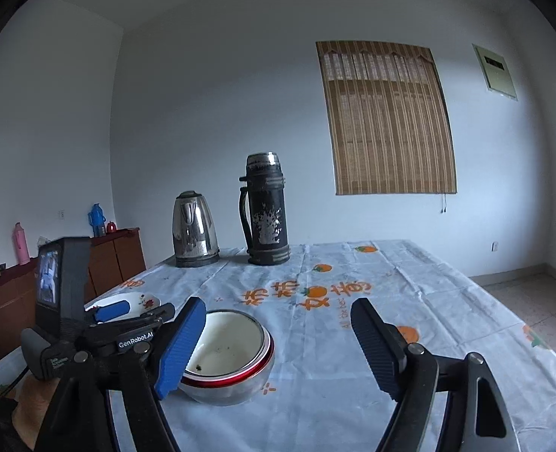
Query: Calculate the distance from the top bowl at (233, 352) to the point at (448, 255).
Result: around 225.4 cm
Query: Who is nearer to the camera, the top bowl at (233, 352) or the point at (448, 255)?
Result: the top bowl at (233, 352)
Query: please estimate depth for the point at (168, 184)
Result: around 216.8 cm
